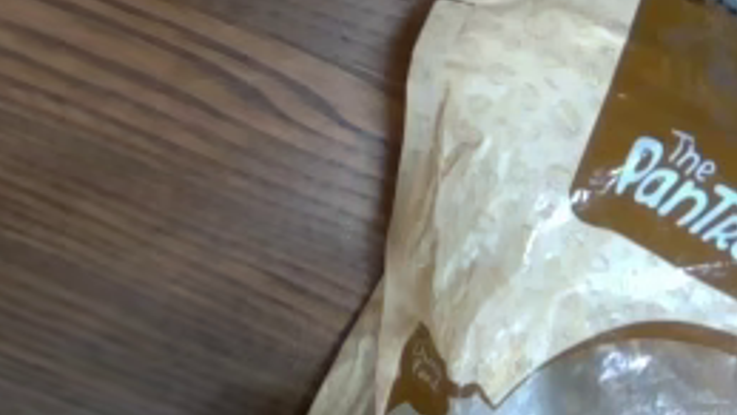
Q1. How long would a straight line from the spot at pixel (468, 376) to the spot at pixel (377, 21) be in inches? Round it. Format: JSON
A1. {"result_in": 4}

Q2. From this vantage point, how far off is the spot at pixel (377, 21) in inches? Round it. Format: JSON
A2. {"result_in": 9}

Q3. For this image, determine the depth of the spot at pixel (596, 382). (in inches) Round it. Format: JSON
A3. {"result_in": 8}

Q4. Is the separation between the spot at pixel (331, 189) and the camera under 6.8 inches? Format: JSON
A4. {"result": false}

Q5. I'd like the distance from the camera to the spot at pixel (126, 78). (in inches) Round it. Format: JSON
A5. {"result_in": 9}

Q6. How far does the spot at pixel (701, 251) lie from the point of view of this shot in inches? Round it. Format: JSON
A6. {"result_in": 8}

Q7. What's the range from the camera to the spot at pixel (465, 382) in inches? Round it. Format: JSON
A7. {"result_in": 8}

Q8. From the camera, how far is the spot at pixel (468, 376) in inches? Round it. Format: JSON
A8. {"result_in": 8}

